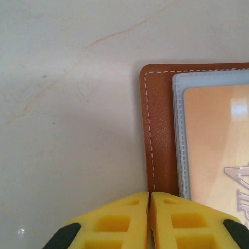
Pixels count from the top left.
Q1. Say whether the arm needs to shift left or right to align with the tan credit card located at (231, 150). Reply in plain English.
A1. The tan credit card located at (231, 150) lies to the gripper's right.

